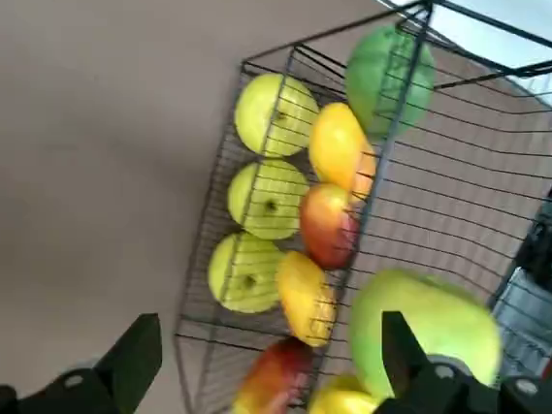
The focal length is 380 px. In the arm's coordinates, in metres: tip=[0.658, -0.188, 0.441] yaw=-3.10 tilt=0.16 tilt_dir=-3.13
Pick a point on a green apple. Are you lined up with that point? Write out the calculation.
Green apple: pixel (425, 321)
Where the gripper would land: (249, 198)
Offset right in the picture ≈ 0.086 m
Offset up in the picture ≈ -0.029 m
Picture right, in the arm's axes = (cos(yaw), sin(yaw)) = (cos(-3.10), sin(-3.10)) = (-0.999, -0.042)
Picture up, in the arm's axes = (-sin(yaw), cos(yaw)) = (0.042, -0.999)
Move = offset right × picture right + offset up × picture up = 0.086 × (-0.999, -0.042) + (-0.029) × (0.042, -0.999) = (-0.087, 0.025) m
Target = tip + move = (0.658, -0.188) + (-0.087, 0.025) = (0.571, -0.163) m
Length of the move = √((-0.087)² + 0.025²) = 0.091 m
Lined up (within 0.02 m)? 0.091 ≥ 0.02, so no
